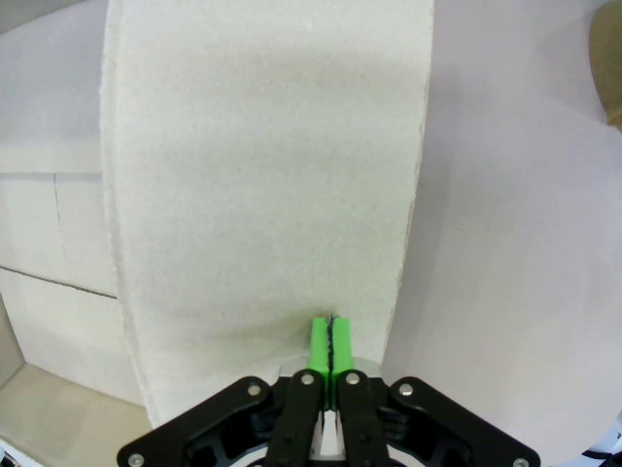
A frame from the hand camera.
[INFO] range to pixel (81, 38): 170 mm
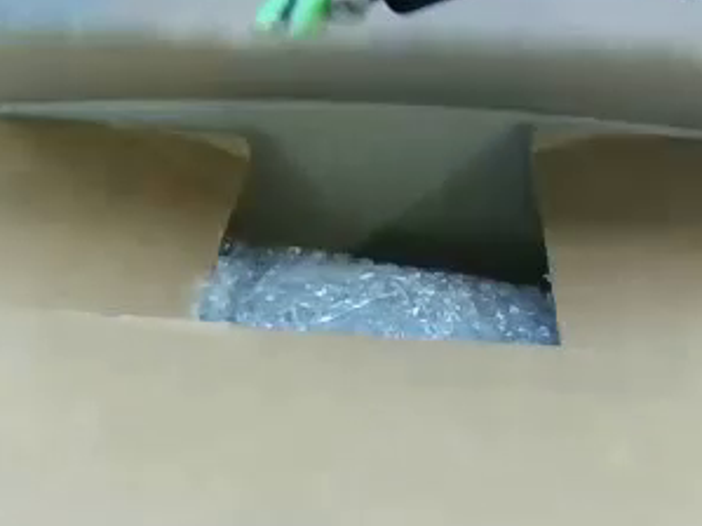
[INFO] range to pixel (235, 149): 322 mm
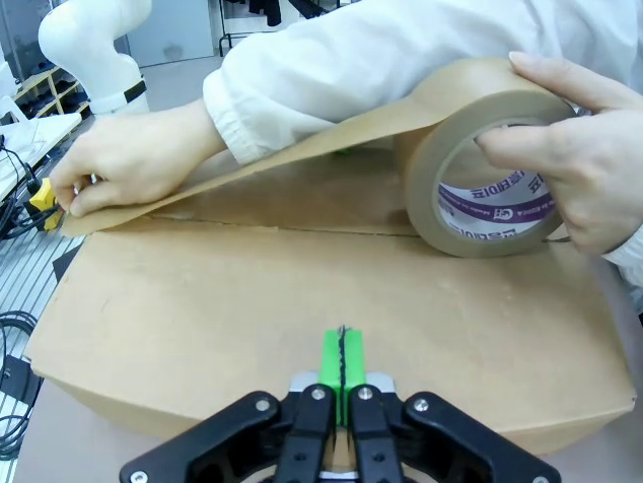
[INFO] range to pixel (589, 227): 143 mm
